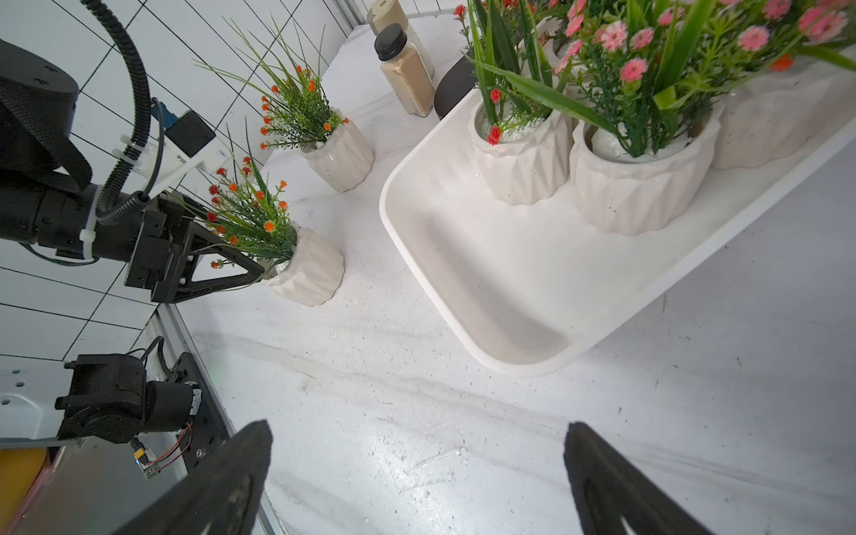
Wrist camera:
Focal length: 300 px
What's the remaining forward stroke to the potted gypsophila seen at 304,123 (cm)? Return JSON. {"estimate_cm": 36}
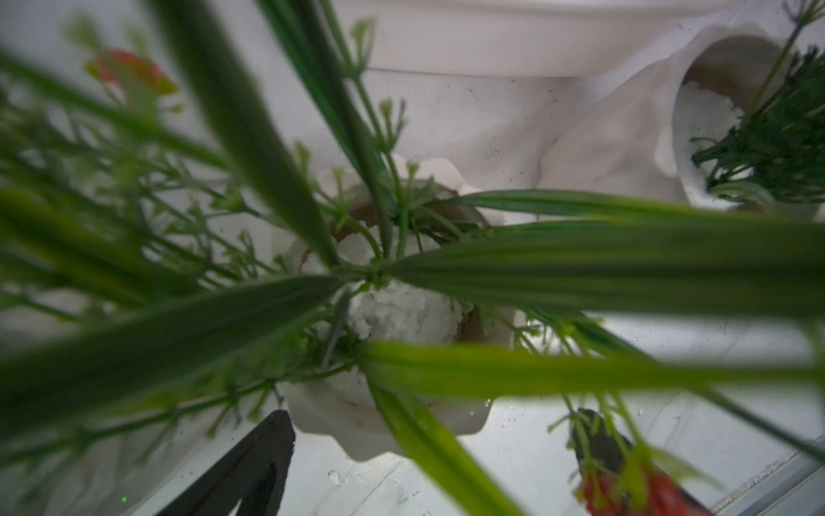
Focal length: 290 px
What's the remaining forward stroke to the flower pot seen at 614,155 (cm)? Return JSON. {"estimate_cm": 7}
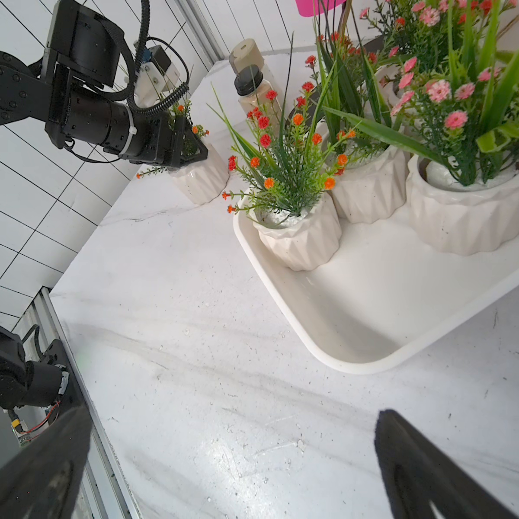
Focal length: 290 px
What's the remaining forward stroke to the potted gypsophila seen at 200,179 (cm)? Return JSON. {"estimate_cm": 43}
